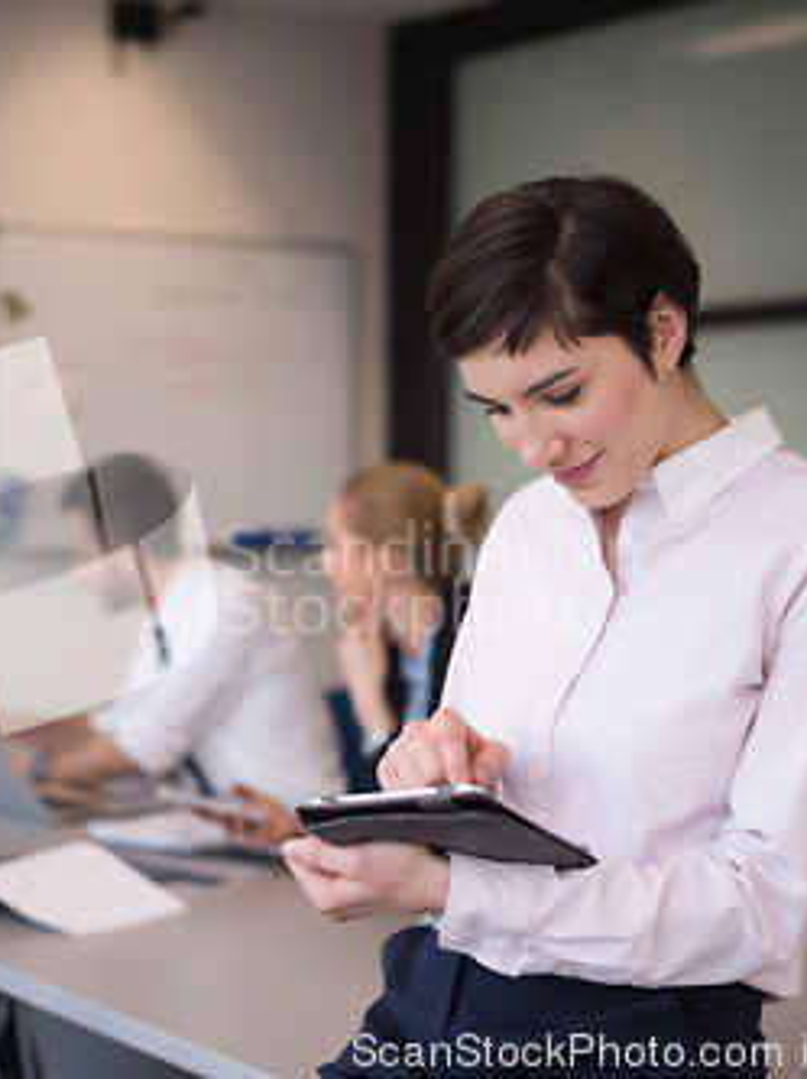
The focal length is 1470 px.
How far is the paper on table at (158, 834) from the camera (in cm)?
236.7
